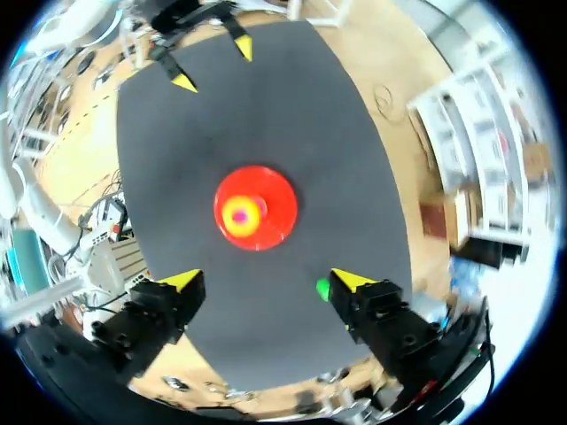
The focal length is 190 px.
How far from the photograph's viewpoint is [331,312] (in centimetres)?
41.4

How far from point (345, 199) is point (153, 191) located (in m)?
0.45

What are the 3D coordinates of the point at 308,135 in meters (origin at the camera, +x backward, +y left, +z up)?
(-0.388, -0.079, 0.157)

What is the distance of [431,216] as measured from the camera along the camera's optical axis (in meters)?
1.03

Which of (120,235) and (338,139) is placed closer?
(338,139)

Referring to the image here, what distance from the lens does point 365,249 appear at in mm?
405

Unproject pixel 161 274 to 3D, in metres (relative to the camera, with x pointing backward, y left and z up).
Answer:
(-0.399, 0.286, -0.176)

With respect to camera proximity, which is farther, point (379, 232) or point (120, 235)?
point (120, 235)

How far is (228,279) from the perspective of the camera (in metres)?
0.40

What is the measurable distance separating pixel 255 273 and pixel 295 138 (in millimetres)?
311

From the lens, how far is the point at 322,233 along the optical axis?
1.314 feet

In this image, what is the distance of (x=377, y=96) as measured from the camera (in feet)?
3.56

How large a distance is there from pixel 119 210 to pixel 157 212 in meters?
0.69

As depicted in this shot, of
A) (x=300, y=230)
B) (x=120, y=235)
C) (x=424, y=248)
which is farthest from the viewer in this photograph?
(x=424, y=248)

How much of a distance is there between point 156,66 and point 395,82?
1696 mm

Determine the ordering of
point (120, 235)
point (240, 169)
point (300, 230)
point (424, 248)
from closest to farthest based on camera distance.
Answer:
point (240, 169)
point (300, 230)
point (120, 235)
point (424, 248)

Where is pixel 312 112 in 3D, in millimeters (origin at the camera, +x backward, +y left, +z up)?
(-385, -90, 218)

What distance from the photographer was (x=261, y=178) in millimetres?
370

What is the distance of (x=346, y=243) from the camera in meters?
0.40

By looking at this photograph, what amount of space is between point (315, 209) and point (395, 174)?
3.592ft

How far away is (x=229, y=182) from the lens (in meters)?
0.37

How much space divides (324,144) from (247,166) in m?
0.18

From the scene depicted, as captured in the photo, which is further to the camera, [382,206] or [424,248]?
[424,248]
